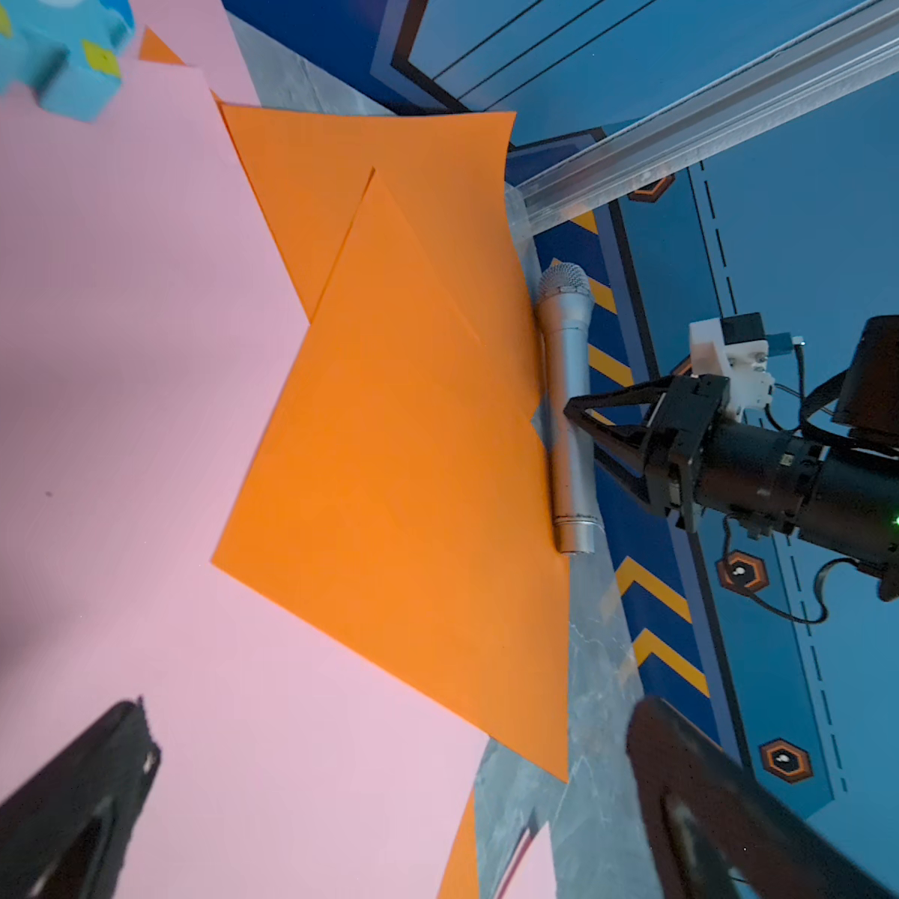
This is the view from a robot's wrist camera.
[request] In order to align with the small blue toy, should the arm translate left or right?
a. right b. left
[reply] b. left
[request] As viewed from the wrist camera, by how much is the small blue toy above or below the gripper's line?
a. down: 11.2 centimeters b. up: 11.2 centimeters
[reply] b. up: 11.2 centimeters
[request] What's the approach-axis offset to the small blue toy from the fingertips?
a. 4.4 centimeters b. 8.0 centimeters c. 1.4 centimeters d. 2.5 centimeters
[reply] b. 8.0 centimeters
